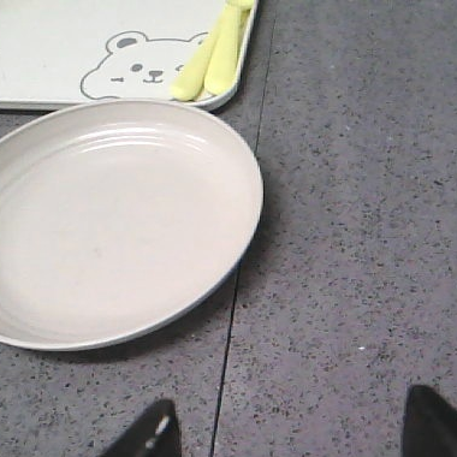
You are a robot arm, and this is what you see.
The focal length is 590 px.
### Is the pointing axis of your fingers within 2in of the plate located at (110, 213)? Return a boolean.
false

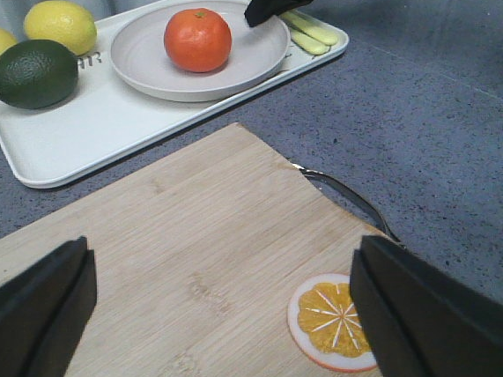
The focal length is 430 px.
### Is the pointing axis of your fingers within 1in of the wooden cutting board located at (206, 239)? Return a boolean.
false

